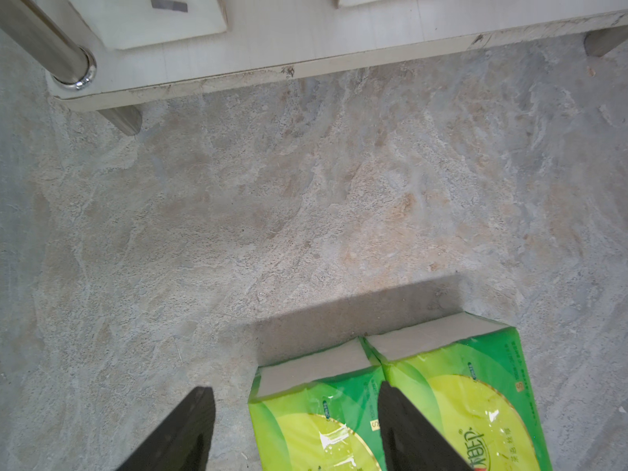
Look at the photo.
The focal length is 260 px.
Which way is the shiny metal leg at column 126, row 116 from the fingertips, left or right, and how far?
1: left: 5.8 inches
2: right: 5.8 inches
1
depth of the shiny metal leg at column 126, row 116
1: 8.8 inches
2: 4.5 inches
1
Tell me whether the shiny metal leg at column 126, row 116 is above or below the gripper axis in the wrist view, and how far.
1: down: 3.0 inches
2: up: 3.0 inches
2
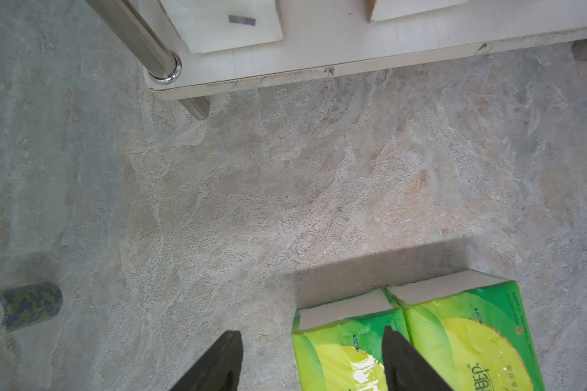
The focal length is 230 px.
Which way is the metal leg at column 583, row 49 from the fingertips, left or right, and how far?
1: left: 12.0 inches
2: right: 12.0 inches
2
depth of the metal leg at column 583, row 49
1: 6.0 inches
2: 10.0 inches
2
Tell me whether the metal leg at column 583, row 49 is above or below the gripper axis in the wrist view, and how far.
1: up: 4.9 inches
2: down: 4.9 inches
1
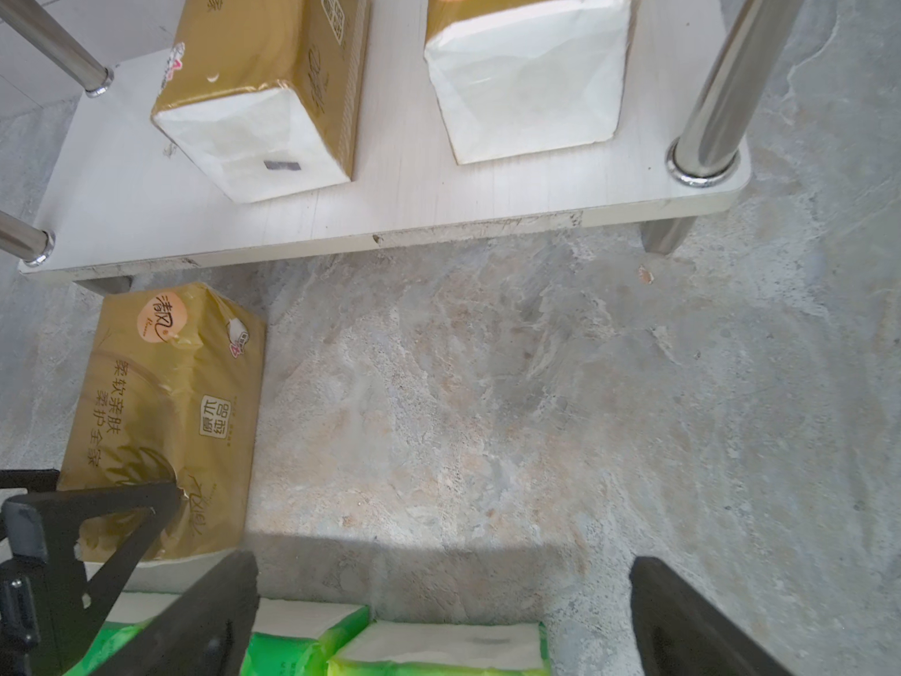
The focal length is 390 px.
Which way is the metal leg at column 664, row 233 from the fingertips, left or right, and how far?
1: left: 5.2 inches
2: right: 5.2 inches
2
depth of the metal leg at column 664, row 233
1: 9.1 inches
2: 5.4 inches
1
Tell me whether the metal leg at column 664, row 233 is above or below the gripper axis in the wrist view, and how far.
1: down: 1.6 inches
2: up: 1.6 inches
2
